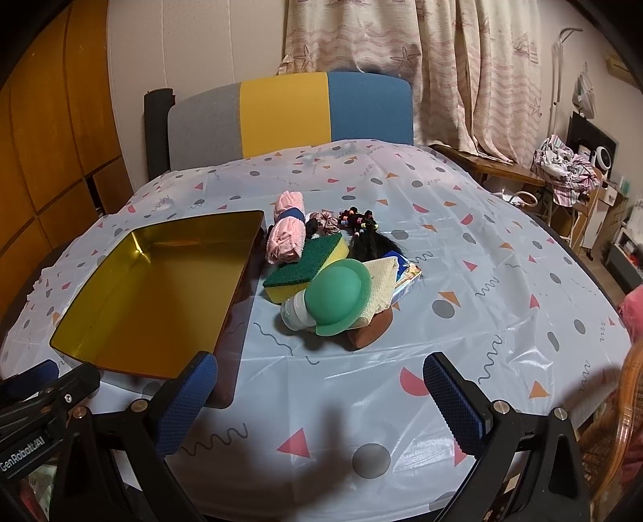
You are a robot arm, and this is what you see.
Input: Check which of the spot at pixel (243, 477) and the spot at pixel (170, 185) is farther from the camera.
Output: the spot at pixel (170, 185)
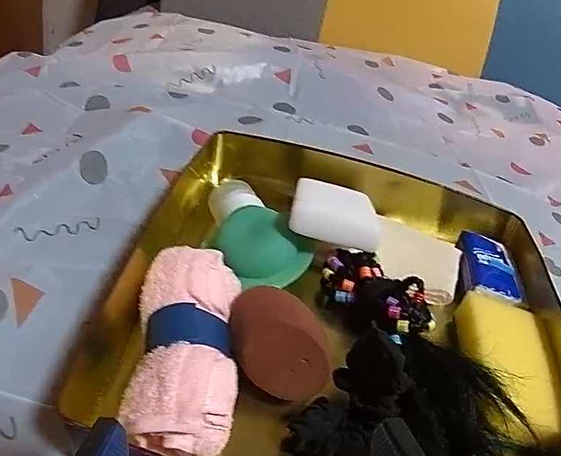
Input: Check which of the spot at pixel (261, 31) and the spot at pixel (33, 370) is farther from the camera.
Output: the spot at pixel (261, 31)
